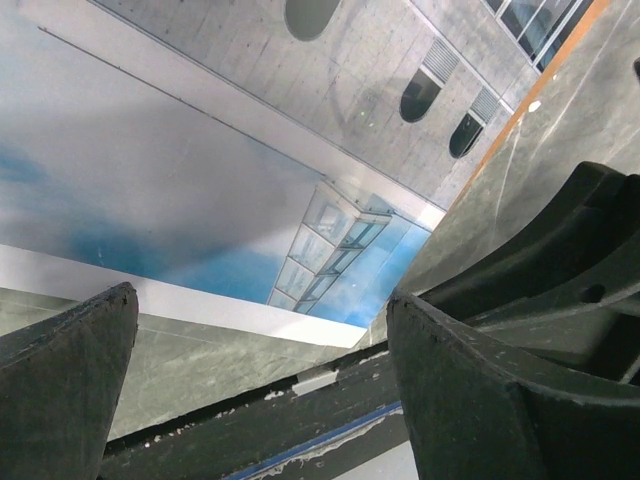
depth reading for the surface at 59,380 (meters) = 0.090
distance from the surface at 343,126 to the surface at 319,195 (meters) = 0.028
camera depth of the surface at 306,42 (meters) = 0.137
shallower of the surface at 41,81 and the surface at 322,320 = surface at 41,81
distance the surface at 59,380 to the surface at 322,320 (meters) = 0.134
